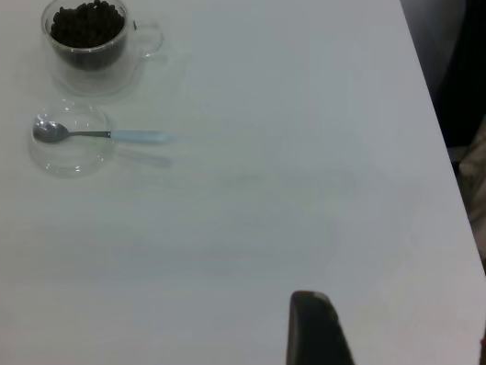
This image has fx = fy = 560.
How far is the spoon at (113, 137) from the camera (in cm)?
56.0
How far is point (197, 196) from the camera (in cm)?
53.4
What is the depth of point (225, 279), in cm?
48.9
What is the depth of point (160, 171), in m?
0.549
